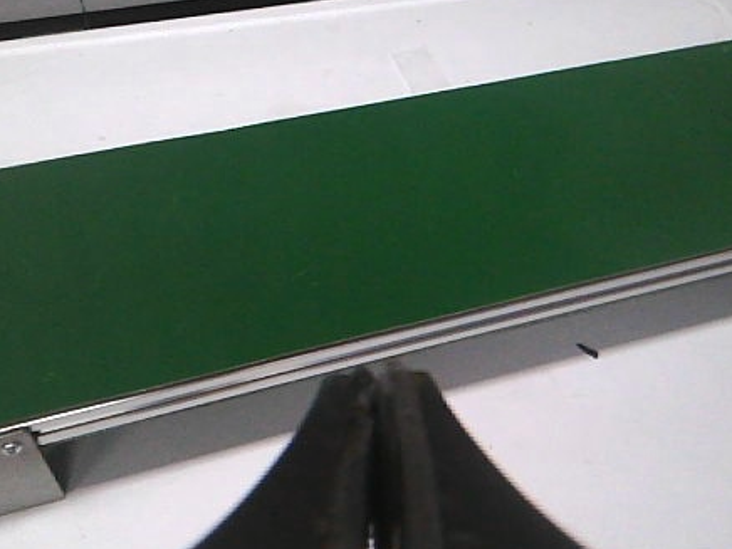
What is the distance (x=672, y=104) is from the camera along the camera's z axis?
472 millimetres

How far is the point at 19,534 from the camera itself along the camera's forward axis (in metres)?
0.383

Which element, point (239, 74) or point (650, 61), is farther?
point (239, 74)

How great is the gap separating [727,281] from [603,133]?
11.9cm

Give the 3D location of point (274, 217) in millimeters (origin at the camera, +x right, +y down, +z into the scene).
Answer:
(-46, -29, 412)

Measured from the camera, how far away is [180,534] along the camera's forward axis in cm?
38.6

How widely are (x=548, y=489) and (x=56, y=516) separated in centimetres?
23.2

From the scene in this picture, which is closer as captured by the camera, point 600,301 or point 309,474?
point 309,474

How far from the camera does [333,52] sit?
0.598m

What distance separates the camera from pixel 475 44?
2.007 feet

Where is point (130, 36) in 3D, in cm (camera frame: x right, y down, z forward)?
(-17.2, -17.4, 59.7)

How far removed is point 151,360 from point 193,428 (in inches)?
2.78

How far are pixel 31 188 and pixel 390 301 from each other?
0.628ft

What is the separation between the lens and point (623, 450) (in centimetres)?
41.8

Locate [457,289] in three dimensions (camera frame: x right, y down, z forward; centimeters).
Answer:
(4.3, 0.7, 38.8)

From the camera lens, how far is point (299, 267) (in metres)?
0.394

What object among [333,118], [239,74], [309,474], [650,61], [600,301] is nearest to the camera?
[309,474]

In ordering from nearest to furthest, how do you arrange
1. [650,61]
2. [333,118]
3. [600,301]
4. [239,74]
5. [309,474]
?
[309,474]
[600,301]
[333,118]
[650,61]
[239,74]

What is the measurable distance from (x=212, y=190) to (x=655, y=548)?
0.275 metres

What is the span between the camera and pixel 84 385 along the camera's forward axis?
1.155 ft

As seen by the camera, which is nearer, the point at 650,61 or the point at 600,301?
the point at 600,301

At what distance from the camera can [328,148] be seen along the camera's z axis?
44.3 centimetres

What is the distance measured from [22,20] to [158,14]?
0.310ft
